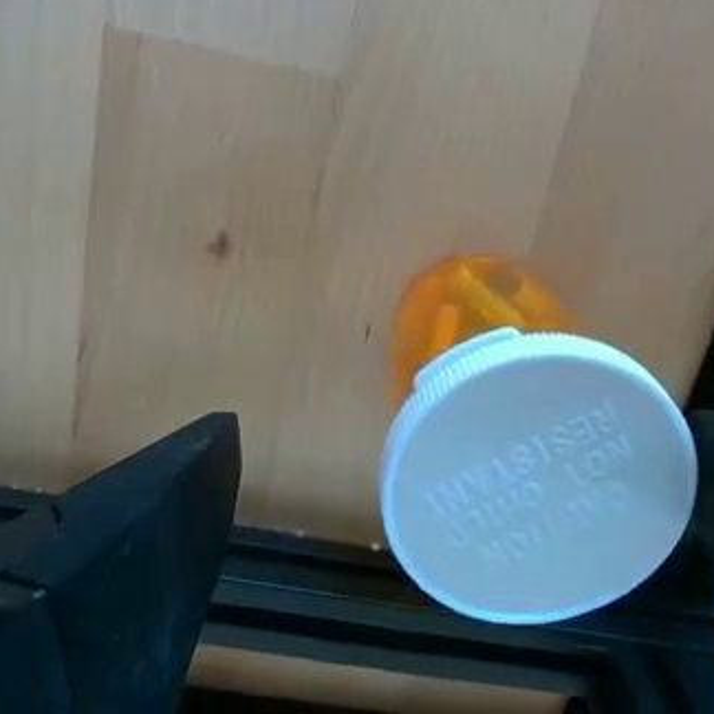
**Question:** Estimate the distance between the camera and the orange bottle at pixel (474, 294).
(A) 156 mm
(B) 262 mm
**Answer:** (A) 156 mm

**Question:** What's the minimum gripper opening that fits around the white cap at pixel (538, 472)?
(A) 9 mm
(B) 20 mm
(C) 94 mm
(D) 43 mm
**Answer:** (D) 43 mm

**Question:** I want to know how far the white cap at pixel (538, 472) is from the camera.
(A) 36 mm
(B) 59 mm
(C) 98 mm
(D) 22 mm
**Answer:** (C) 98 mm

